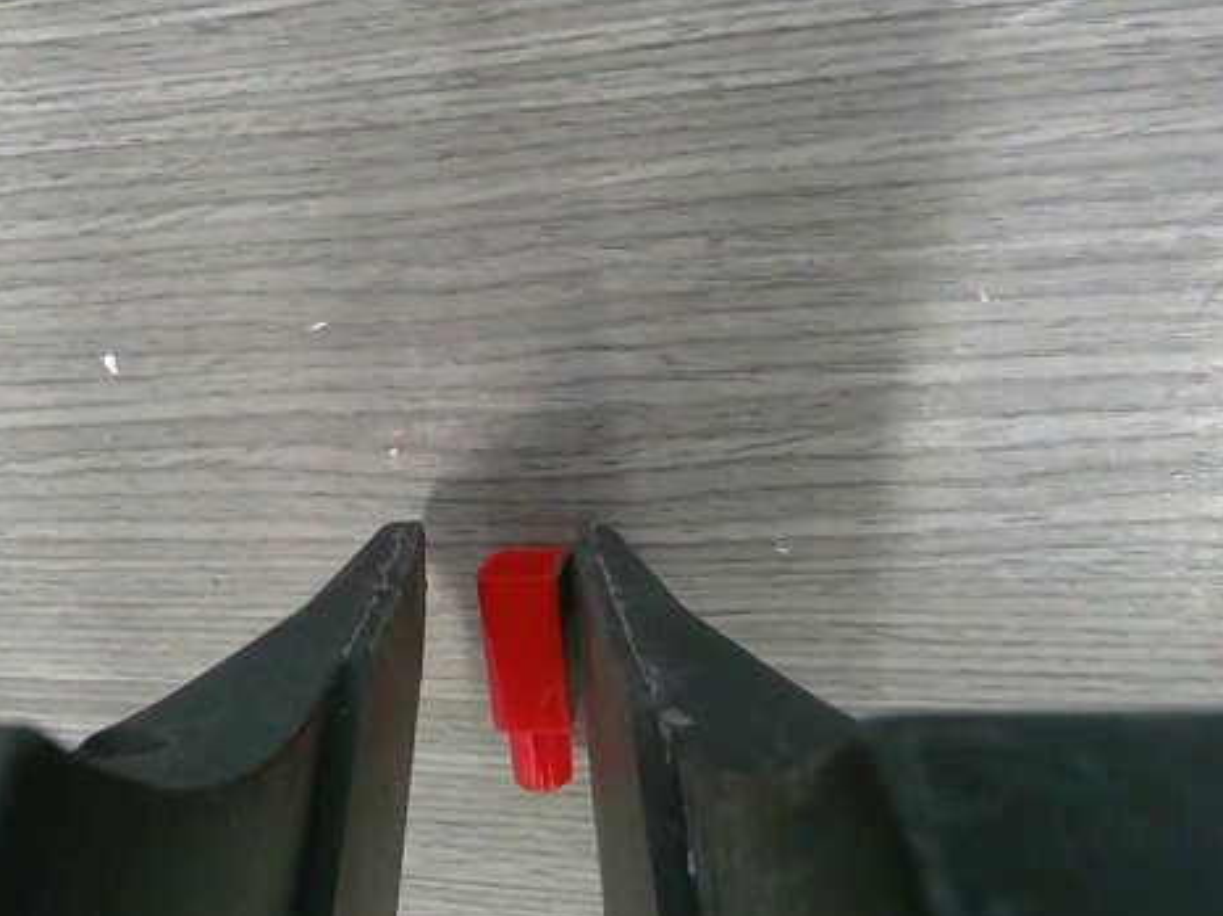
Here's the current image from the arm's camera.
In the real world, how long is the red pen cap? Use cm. 3.6 cm
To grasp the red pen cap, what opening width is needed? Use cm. 1.1 cm
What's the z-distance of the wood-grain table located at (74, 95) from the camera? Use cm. 15.7 cm
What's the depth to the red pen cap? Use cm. 14.3 cm
